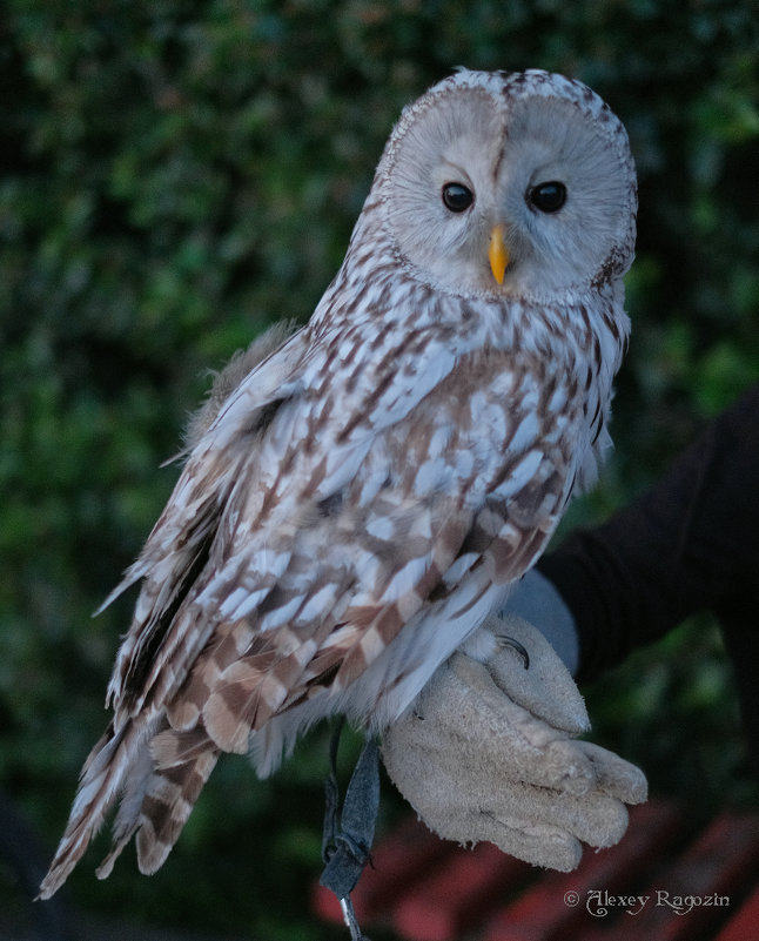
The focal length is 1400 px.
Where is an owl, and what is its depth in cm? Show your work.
Position in the image: (376, 452)
Edge pixels: (47, 893), (599, 100)
Size in pixels = √((599 − 47)² + (893 − 100)²) = 966 px
True size ≈ 52.0 cm
Distance from the camera = focal length × true size ÷ size in pixels = 1400 × 52.0 ÷ 966 = 75.4 cm
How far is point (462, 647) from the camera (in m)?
0.781
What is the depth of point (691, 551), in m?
0.934
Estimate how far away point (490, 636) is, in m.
0.784
